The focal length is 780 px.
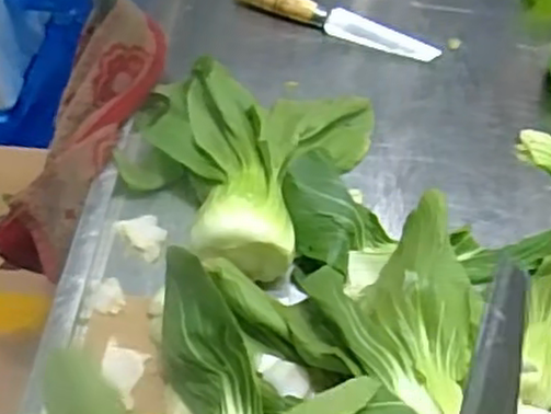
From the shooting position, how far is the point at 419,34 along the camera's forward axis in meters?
0.754

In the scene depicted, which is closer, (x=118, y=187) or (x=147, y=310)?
(x=147, y=310)

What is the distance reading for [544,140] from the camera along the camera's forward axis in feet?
2.182

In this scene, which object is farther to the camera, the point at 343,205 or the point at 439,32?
the point at 439,32

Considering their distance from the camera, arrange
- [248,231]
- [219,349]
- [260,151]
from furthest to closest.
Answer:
[260,151]
[248,231]
[219,349]

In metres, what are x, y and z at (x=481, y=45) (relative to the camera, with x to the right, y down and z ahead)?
(0.195, -0.153, 0.744)

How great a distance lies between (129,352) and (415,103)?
34.2 cm

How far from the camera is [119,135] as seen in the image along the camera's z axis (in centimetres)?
64.8

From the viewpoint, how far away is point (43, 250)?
626 millimetres

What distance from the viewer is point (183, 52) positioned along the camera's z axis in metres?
0.725

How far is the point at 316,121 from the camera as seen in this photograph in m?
0.636

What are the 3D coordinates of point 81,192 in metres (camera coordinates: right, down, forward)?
(-0.151, -0.012, 0.606)

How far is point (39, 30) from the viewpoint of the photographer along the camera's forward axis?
129.4cm

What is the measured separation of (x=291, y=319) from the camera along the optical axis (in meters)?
0.521

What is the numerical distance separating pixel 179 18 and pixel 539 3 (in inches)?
14.10

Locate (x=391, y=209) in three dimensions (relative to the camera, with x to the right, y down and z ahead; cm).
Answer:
(9.1, 0.2, 61.6)

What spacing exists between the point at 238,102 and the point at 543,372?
305mm

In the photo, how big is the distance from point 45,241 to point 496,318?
1.370 feet

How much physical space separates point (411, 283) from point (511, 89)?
29.3 centimetres

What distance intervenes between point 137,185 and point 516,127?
0.327 m

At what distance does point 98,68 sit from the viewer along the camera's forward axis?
0.639m

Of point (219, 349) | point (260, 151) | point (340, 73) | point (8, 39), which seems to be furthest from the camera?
point (8, 39)

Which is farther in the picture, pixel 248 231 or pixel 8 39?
pixel 8 39
